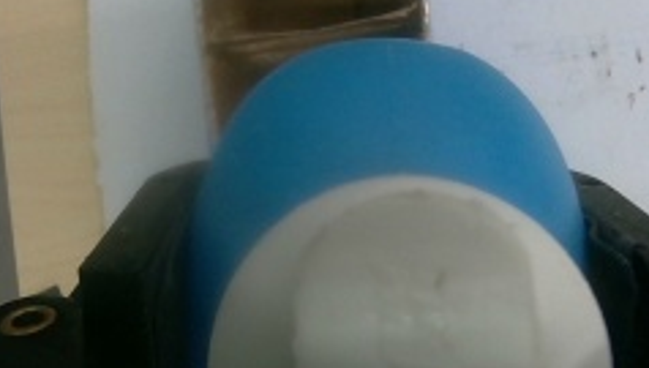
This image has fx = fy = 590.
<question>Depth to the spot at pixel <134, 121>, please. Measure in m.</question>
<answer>0.452m.</answer>
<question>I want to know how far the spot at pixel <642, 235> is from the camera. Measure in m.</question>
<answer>0.083m.</answer>
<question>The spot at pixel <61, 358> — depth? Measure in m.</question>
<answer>0.063m.</answer>
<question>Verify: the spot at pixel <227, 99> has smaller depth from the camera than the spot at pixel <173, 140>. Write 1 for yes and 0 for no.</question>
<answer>1</answer>
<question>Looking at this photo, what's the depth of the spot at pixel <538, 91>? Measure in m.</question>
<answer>0.428m.</answer>
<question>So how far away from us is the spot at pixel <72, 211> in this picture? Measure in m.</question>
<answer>0.469m.</answer>
